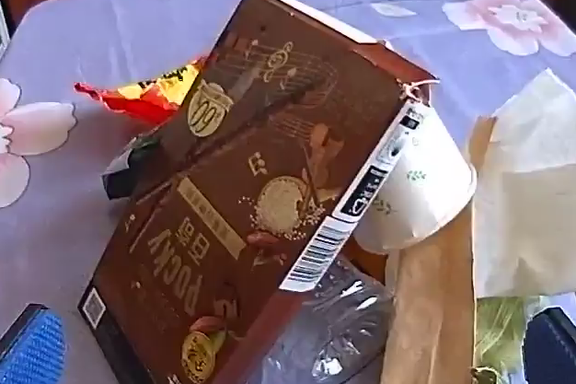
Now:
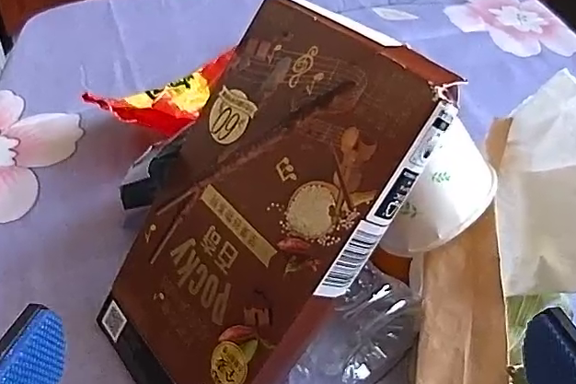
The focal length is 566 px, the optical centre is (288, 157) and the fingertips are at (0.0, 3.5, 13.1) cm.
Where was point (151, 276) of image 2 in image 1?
[129, 265]
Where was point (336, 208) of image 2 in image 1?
[303, 203]
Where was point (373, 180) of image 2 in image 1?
[339, 176]
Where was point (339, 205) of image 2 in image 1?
[306, 201]
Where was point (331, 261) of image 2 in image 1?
[297, 255]
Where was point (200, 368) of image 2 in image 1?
[171, 357]
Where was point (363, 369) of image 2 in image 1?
[335, 364]
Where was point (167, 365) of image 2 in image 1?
[142, 353]
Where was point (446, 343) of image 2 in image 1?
[415, 341]
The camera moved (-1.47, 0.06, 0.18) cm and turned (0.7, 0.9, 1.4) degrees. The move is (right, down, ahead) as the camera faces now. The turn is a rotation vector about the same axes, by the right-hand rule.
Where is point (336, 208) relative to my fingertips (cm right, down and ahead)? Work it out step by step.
In image 1: (303, 203)
Lens distortion: small
Corrected for the turn = (303, 203) rotated by (-0.7, -0.9, -1.4) degrees = (295, 210)
Shift in x = 295 − 336 = -41 px
Pixels from centre = 295 − 288 = 7 px
Depth = (focal length × move right − pixels from centre × move ahead) / shift = (566 × (-1.47) − 7 × 0.18) / (-41) = (-832.02 − 1.26) / (-41) = -833.28 / (-41) = 20.3 cm
Right of the camera = (x − centre x) × depth / focal length = (336 − 288) × 20.3 / 566 = 1.7 cm
Down from the camera = (y − centre y) × depth / focal length = (208 − 157) × 20.3 / 566 = 1.8 cm
Offset = (right, down, depth) − fingertips = (1.7, 1.8, 20.3) − (0.0, 3.5, 13.1) = (1.7, -1.7, 7.2) cm
If I closed now, would that point be between the fingertips? no
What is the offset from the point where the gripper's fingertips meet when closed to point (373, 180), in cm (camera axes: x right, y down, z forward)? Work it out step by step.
In image 1: (339, 176)
Lens distortion: small
Corrected for the turn = (339, 176) rotated by (-0.7, -0.9, -1.4) degrees = (331, 182)
Shift in x = 331 − 373 = -42 px
Pixels from centre = 331 − 288 = 43 px
Depth = (focal length × move right − pixels from centre × move ahead) / shift = (566 × (-1.47) − 43 × 0.18) / (-42) = (-832.02 − 7.74) / (-42) = -839.76 / (-42) = 20.0 cm
Right of the camera = (x − centre x) × depth / focal length = (373 − 288) × 20.0 / 566 = 3.0 cm
Down from the camera = (y − centre y) × depth / focal length = (180 − 157) × 20.0 / 566 = 0.8 cm
Offset = (right, down, depth) − fingertips = (3.0, 0.8, 20.0) − (0.0, 3.5, 13.1) = (3.0, -2.7, 6.9) cm
If I closed now, would that point be between the fingertips? no
